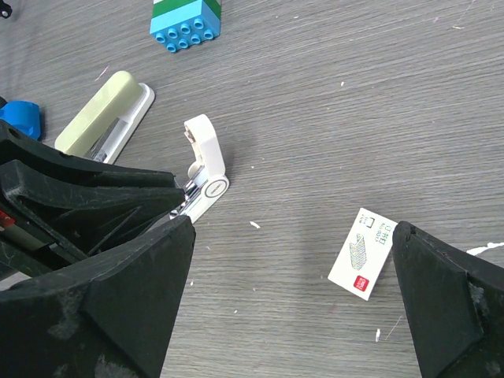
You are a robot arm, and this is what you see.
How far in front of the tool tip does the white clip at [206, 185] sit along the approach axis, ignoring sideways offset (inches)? 3.9 inches forward.
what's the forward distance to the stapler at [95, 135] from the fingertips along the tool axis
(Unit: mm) Around 169 millimetres to go.
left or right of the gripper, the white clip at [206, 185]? Left, that's it.
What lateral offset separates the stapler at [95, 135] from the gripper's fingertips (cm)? It's 19.6 centimetres left.
